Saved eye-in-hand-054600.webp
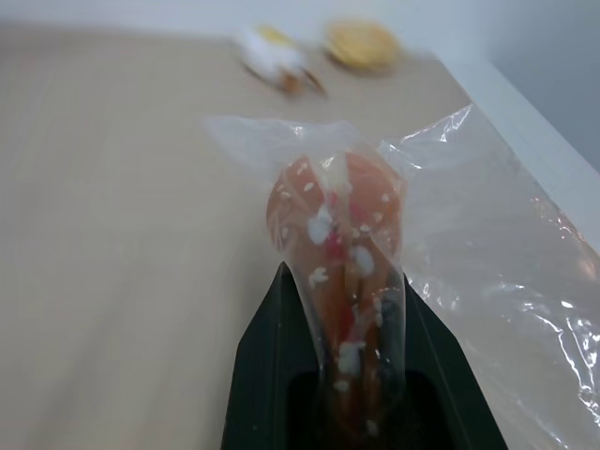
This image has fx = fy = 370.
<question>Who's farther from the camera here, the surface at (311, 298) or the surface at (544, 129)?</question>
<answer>In this photo, of the surface at (311, 298) and the surface at (544, 129), the more distant one is the surface at (544, 129).</answer>
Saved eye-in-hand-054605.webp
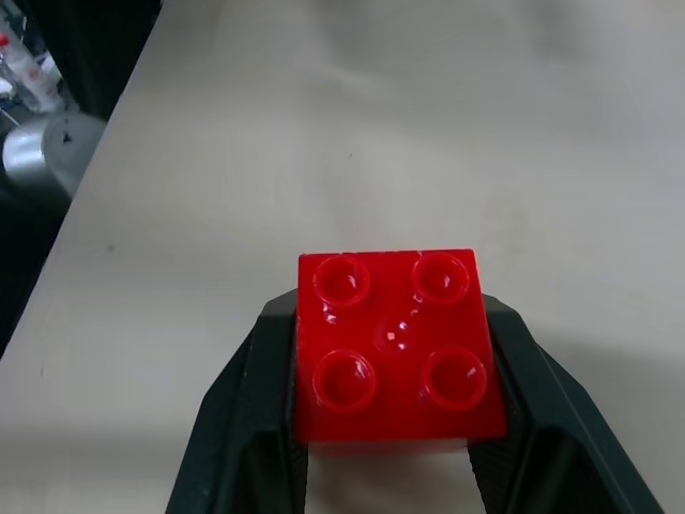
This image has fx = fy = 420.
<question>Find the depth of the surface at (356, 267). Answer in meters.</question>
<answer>The surface at (356, 267) appears at a camera distance of 0.071 metres.</answer>
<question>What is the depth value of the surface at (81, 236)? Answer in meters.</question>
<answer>The scene depth at the surface at (81, 236) is 0.124 metres.</answer>
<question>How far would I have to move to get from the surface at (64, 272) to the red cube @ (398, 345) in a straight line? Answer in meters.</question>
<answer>The estimated distance from the red cube @ (398, 345) to the surface at (64, 272) is 0.101 metres.</answer>
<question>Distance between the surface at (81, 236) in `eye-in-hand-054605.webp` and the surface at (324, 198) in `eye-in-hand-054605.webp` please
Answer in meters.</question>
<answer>Between the surface at (81, 236) in `eye-in-hand-054605.webp` and the surface at (324, 198) in `eye-in-hand-054605.webp`, the distance is 0.073 metres.</answer>
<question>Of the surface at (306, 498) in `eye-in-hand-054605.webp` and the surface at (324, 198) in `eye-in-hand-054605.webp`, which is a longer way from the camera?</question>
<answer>For the surface at (306, 498) in `eye-in-hand-054605.webp` versus the surface at (324, 198) in `eye-in-hand-054605.webp`, the deeper object is the surface at (324, 198) in `eye-in-hand-054605.webp`.</answer>
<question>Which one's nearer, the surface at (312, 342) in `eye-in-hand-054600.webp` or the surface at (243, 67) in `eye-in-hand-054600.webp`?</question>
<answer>Of the surface at (312, 342) in `eye-in-hand-054600.webp` and the surface at (243, 67) in `eye-in-hand-054600.webp`, the one in front from the camera's view is the surface at (312, 342) in `eye-in-hand-054600.webp`.</answer>
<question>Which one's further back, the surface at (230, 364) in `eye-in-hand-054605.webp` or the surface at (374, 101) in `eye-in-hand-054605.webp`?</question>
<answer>Of the surface at (230, 364) in `eye-in-hand-054605.webp` and the surface at (374, 101) in `eye-in-hand-054605.webp`, the more remote from the camera is the surface at (374, 101) in `eye-in-hand-054605.webp`.</answer>
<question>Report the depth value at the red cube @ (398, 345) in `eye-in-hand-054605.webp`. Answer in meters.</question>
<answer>The image puts the red cube @ (398, 345) in `eye-in-hand-054605.webp` at a depth of 0.068 metres.</answer>
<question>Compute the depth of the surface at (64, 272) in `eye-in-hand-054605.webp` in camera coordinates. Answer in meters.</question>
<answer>The surface at (64, 272) in `eye-in-hand-054605.webp` has a depth from the camera of 0.118 metres.</answer>
